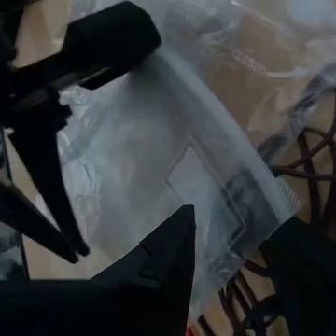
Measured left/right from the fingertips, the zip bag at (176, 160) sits 2.2 cm to the left.
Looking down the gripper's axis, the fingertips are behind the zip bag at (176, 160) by 5.4 cm.
